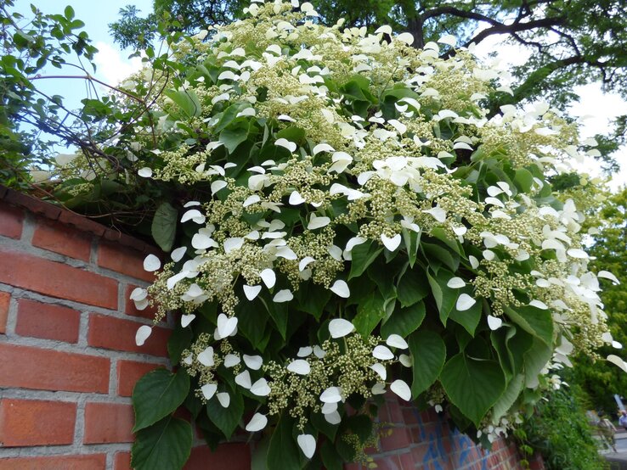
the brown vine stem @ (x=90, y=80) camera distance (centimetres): 148
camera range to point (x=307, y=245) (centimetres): 136
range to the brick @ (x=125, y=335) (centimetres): 142
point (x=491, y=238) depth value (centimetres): 135
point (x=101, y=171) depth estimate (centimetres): 147
